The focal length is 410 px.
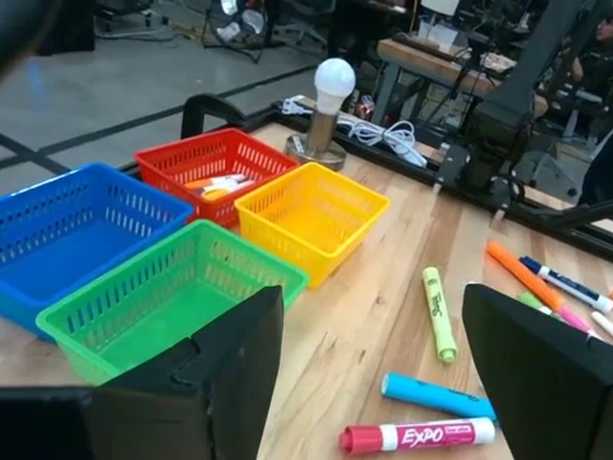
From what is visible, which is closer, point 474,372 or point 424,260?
point 474,372

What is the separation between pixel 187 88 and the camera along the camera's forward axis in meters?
3.269

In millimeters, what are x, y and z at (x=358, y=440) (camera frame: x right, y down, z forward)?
(35, 142, 275)

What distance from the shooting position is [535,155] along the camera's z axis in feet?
10.405

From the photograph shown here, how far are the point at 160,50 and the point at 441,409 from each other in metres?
4.244

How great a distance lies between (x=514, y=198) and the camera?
648 millimetres

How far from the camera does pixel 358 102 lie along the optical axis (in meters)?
2.548

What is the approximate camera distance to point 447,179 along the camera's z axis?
658mm

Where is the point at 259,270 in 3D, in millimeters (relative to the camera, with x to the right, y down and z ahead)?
(-38, 34, 352)

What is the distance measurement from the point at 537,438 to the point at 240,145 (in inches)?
20.01

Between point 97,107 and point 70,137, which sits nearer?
point 70,137

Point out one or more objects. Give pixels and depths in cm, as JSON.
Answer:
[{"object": "stand", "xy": [322, 130], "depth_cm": 62.9}, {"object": "red bin", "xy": [216, 185], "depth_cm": 50.3}]

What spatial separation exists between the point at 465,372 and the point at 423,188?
0.362 metres

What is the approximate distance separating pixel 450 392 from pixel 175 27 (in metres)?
4.873

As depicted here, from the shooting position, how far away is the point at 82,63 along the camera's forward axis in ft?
10.531

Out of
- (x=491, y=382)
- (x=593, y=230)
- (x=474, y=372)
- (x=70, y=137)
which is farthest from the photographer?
(x=70, y=137)

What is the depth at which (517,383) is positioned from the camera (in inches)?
3.06

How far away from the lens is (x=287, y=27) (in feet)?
15.948
